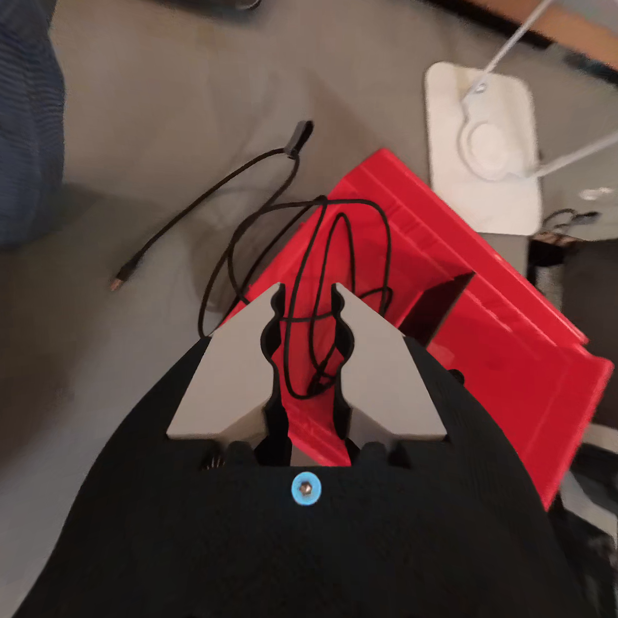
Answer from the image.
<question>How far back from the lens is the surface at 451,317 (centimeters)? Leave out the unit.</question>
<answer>31.0</answer>
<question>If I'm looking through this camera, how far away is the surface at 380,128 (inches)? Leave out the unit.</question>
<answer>12.6</answer>
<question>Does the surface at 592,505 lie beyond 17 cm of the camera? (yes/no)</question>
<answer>yes</answer>
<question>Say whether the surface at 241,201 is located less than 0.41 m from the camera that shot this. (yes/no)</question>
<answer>yes</answer>
